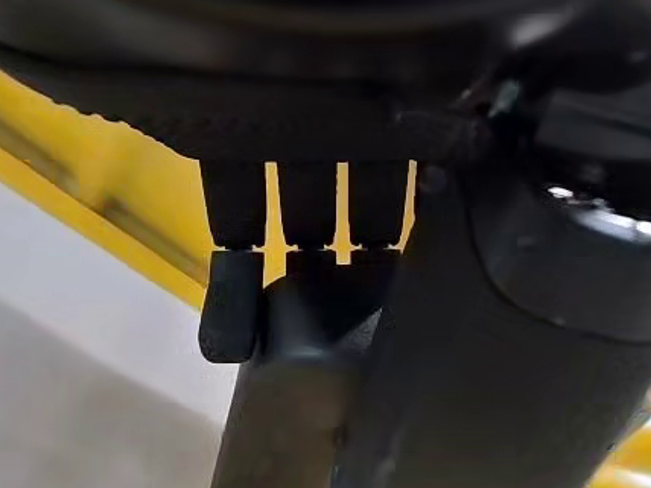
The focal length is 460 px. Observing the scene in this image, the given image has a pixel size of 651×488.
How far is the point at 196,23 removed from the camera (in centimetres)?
4.9

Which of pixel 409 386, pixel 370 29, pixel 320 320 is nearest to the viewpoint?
pixel 370 29

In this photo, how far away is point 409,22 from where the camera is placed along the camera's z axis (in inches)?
1.85

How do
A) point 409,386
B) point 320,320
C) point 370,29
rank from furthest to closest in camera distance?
point 320,320, point 409,386, point 370,29

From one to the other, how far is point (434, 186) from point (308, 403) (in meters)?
0.057

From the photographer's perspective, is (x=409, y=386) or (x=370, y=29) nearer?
(x=370, y=29)

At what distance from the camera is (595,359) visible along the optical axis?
63 mm

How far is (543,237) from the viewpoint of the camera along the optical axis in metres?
0.055

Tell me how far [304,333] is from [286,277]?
0.026 m

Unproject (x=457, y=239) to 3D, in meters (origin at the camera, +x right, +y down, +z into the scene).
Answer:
(0.018, -0.001, 0.063)

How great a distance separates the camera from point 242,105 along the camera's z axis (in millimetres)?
61

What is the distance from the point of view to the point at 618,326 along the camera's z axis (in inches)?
2.35

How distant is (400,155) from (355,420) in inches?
2.02

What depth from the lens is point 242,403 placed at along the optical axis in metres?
0.112

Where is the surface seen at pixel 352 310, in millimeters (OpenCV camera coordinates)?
(6, 15, 106)

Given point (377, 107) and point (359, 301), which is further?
point (359, 301)

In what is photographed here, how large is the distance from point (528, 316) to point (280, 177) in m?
0.082

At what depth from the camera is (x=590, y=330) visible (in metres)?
0.060

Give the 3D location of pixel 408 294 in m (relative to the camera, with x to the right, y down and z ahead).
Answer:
(0.013, 0.008, 0.072)

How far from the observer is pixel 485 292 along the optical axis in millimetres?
62

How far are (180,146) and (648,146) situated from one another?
7.0cm

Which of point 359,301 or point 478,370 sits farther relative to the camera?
point 359,301

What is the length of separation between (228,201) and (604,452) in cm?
10.1
